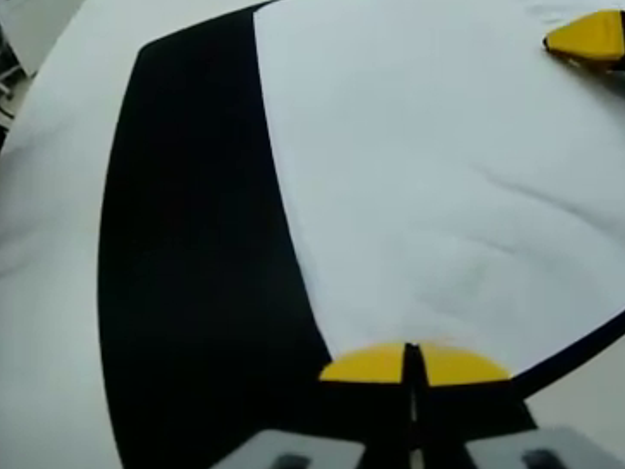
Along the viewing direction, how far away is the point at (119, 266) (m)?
0.168 metres

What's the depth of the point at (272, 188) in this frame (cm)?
17.0 centimetres

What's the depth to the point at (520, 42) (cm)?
18.2 centimetres

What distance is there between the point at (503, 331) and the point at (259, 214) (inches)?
4.5 inches

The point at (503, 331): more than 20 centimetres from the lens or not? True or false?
False

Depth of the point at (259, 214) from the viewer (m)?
0.165 metres

